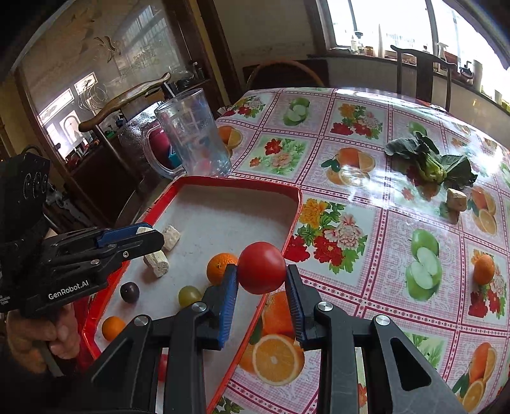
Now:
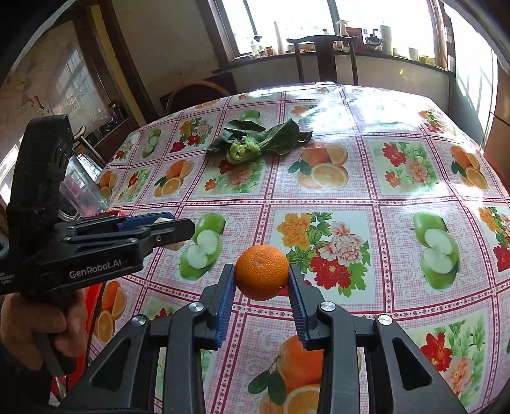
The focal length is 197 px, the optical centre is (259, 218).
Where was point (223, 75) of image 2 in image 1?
[318, 61]
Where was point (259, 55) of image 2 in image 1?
[358, 52]
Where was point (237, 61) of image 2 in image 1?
[335, 51]
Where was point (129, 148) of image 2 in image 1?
[259, 107]
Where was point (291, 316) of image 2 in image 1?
[479, 329]
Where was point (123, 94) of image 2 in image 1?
[207, 55]
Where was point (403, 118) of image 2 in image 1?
out of view
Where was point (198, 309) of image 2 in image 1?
on the gripper
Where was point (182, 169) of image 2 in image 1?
[359, 158]
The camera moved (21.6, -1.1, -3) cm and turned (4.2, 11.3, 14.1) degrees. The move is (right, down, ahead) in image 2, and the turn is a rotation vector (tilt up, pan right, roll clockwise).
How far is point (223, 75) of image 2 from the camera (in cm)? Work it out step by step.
Same point in image 1: (318, 61)
Lens distortion: too large to triangulate
Estimated depth ≈ 124.8 cm
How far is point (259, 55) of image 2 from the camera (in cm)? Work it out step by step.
Same point in image 1: (358, 52)
Lens distortion: too large to triangulate
Estimated depth ≈ 110.6 cm
